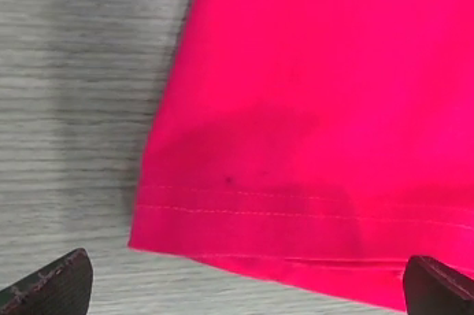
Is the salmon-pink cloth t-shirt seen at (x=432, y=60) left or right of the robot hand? Right
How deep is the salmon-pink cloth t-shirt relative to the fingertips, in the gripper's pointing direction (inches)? 3 inches
